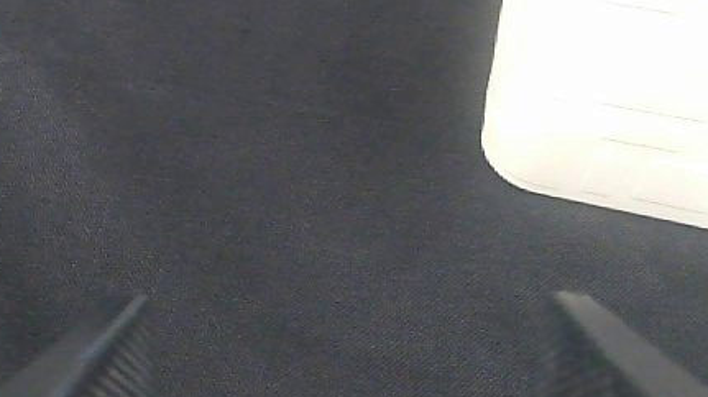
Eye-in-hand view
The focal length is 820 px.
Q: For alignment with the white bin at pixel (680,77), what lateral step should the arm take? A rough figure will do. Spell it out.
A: fifteen centimetres to the right
